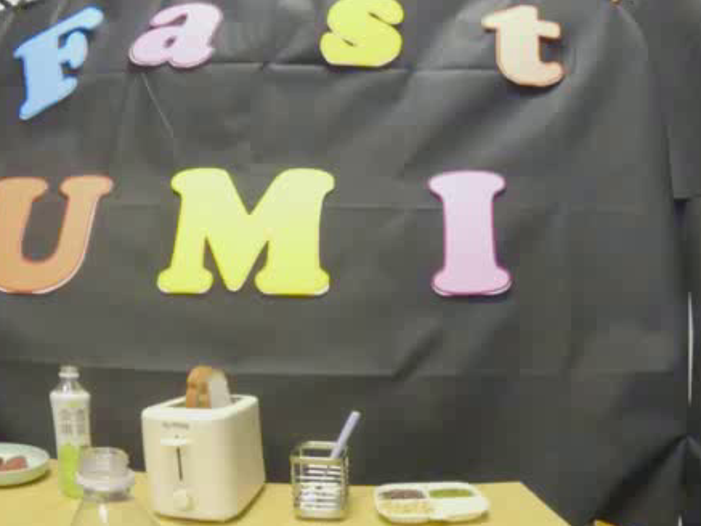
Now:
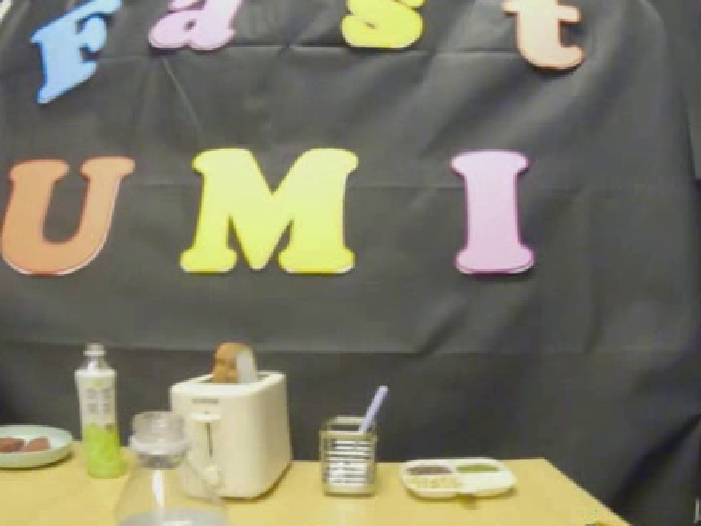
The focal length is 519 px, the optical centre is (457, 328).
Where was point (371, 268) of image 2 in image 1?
[347, 290]
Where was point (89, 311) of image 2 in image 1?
[67, 331]
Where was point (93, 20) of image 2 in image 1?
[75, 35]
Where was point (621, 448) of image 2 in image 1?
[599, 471]
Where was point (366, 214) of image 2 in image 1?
[343, 235]
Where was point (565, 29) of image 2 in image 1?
[545, 45]
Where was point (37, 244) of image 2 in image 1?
[16, 262]
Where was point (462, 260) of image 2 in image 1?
[439, 282]
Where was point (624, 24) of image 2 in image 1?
[606, 40]
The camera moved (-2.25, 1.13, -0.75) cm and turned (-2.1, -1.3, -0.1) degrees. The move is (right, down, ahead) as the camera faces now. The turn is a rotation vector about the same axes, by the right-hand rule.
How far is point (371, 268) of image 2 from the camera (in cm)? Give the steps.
Same point in image 1: (347, 290)
Lens distortion: too large to triangulate
Estimated depth ≈ 94.5 cm
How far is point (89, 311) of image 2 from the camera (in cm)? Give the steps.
Same point in image 1: (67, 331)
Lens distortion: too large to triangulate
Estimated depth ≈ 82.4 cm
